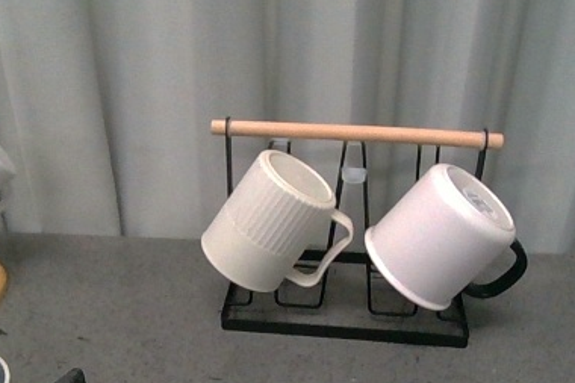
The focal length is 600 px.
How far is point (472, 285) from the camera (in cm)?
52.3
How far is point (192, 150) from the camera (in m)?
0.650
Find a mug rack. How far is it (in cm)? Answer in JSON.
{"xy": [353, 303], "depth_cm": 59.1}
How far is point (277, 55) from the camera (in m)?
0.623
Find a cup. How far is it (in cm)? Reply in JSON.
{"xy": [279, 208], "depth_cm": 47.3}
